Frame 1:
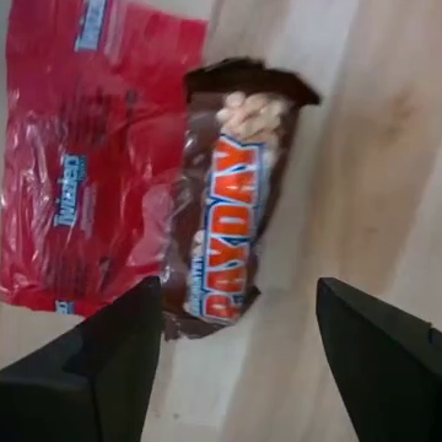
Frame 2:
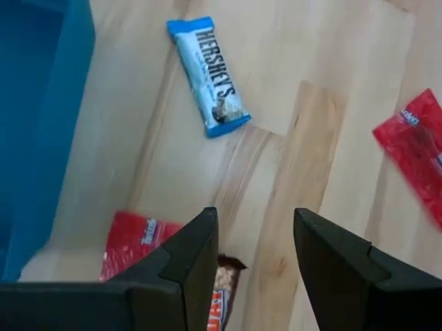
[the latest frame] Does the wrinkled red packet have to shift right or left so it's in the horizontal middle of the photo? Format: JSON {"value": "left"}
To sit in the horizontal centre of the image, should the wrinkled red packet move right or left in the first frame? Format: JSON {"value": "right"}
